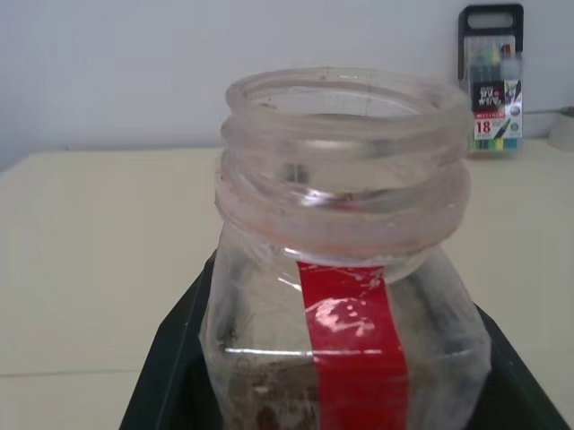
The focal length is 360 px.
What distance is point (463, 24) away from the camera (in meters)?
0.467

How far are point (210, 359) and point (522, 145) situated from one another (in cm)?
59.1

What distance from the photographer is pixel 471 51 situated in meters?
0.464

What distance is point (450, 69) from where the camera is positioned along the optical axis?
494mm

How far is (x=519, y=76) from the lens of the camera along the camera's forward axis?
0.460m

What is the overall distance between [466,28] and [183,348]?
1.818ft

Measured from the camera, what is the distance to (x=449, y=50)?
19.27 inches

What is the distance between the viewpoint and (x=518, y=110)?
0.459m

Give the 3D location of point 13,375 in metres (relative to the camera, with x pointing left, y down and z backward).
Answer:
(0.160, 0.094, -0.205)

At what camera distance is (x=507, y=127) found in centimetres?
45.9

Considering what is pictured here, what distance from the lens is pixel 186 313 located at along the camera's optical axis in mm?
69

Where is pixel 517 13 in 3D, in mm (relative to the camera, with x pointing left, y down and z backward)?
(-305, -269, -463)

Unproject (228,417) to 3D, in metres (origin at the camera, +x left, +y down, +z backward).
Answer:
(0.011, 0.036, -0.063)

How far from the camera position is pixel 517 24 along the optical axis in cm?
46.5
